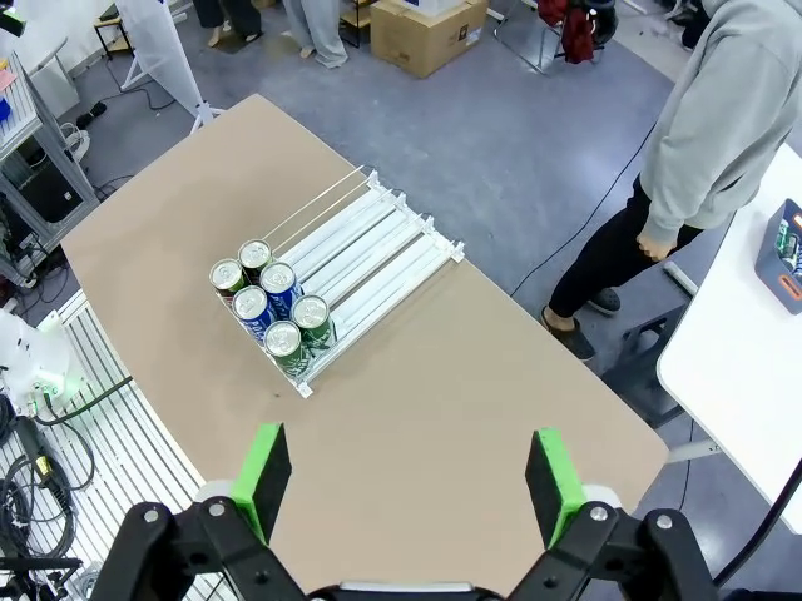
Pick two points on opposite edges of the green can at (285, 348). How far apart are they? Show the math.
Real span ~ 4.8 cm
Edge pixels: (274, 359), (301, 336)
Apparent span = sqrt((301 - 274)**2 + (359 - 336)**2) = 35 px
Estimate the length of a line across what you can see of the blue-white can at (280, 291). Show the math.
Real span ~ 4.7 cm
Edge pixels: (269, 297), (298, 283)
Apparent span = sqrt((298 - 269)**2 + (297 - 283)**2) = 32 px
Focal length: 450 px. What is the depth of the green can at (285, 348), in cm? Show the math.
Depth = focal length * real span / apparent span = 450 * 4.8 / 35 = 61.7 cm
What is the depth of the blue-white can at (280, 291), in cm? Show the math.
Depth = focal length * real span / apparent span = 450 * 4.7 / 32 = 66.1 cm
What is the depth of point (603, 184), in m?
2.027
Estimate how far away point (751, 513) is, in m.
1.428
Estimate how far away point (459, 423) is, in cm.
70.4
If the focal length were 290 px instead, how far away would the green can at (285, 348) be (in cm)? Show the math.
Depth = focal length * real span / apparent span = 290 * 4.8 / 35 = 39.8 cm
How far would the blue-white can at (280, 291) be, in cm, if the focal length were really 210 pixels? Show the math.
Depth = focal length * real span / apparent span = 210 * 4.7 / 32 = 30.8 cm
